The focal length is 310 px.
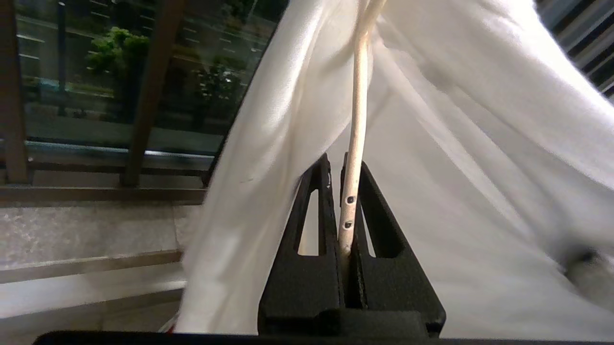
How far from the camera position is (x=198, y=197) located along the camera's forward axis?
0.574 m

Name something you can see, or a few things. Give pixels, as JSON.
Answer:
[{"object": "hanger", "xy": [357, 120]}]
